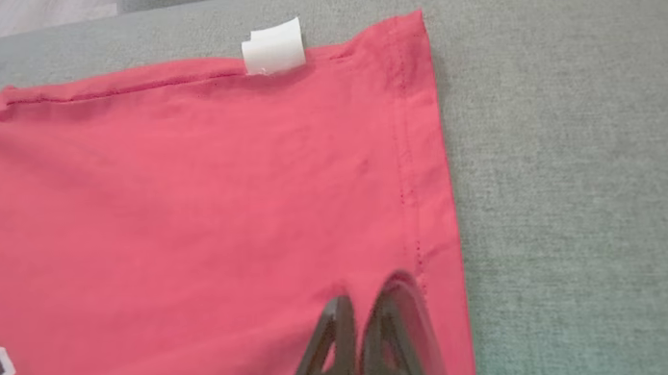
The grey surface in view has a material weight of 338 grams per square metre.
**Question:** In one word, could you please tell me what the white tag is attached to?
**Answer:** Cloth

**Question:** Work out which of the white label located at 273,47 and the surface at 456,280 is closer to the camera. Tell me briefly.
**Answer:** The surface at 456,280 is nearer the lens.

**Question:** Which is nearer to the camera, would you say: the surface at 192,212 or the surface at 611,44? Tell me briefly.
**Answer:** the surface at 192,212

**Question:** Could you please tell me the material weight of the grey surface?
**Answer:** Its material weight is 338 grams per square metre.

**Question:** What depth would a depth sensor at the camera report for the point located at 141,177? Tell me briefly.
**Answer:** 188 mm.

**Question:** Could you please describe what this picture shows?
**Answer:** A pinkish-red piece of cloth with a white tag on its edge lies on a grey fabric-like surface, with the gripper's fingers at the bottom.

**Question:** Figure out whether the surface at 54,163 or the surface at 629,221 is nearer the camera. Tell me briefly.
**Answer:** The surface at 629,221 is nearer the lens.

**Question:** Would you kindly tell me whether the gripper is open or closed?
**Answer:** The gripper looks closed or nearly closed.

